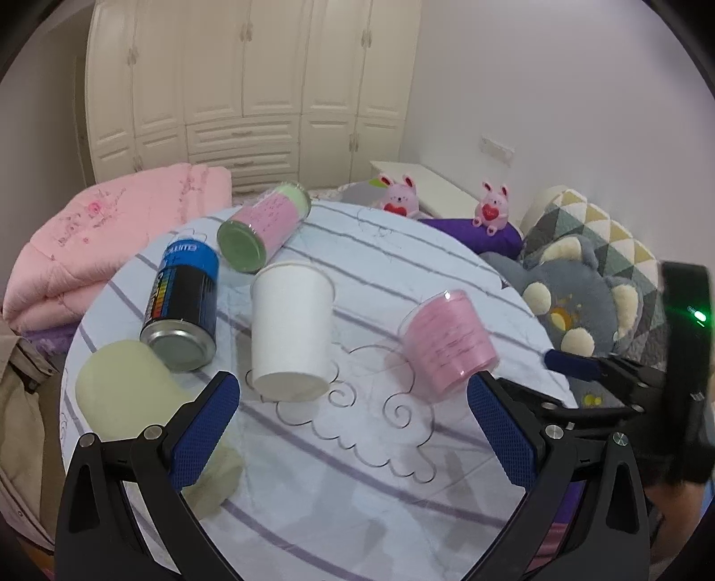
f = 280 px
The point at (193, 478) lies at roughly 2.4 inches from the camera.
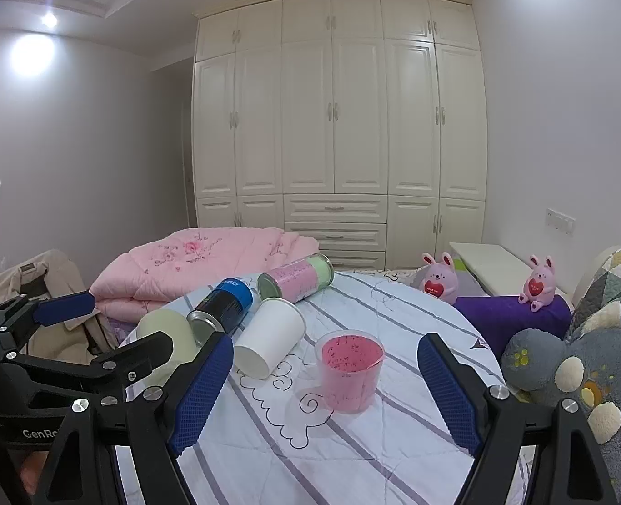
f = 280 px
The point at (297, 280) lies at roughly 18.0 inches from the camera.
